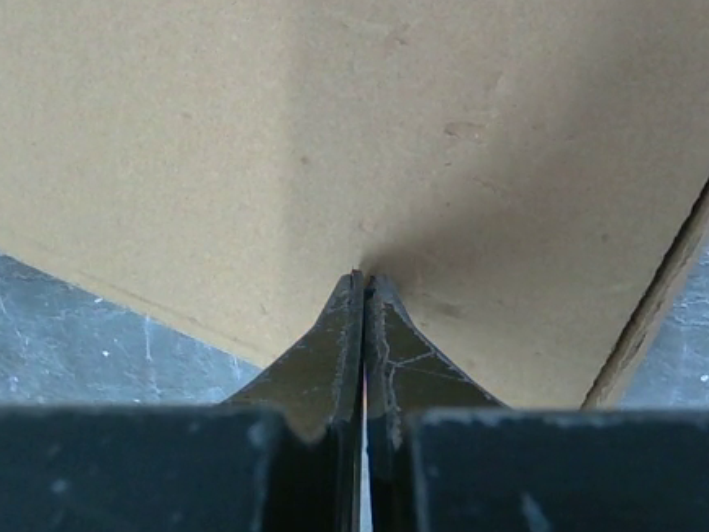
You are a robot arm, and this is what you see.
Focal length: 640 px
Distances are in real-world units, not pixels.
The Euclidean distance from the spot at <693, 180> to the spot at <245, 278> measures 3.9 inches.
The z-distance from the camera to the spot at <312, 271> is 5.9 inches.
Taking depth into account, the spot at <559, 196> and the spot at <10, 51> are 5.1 inches apart.
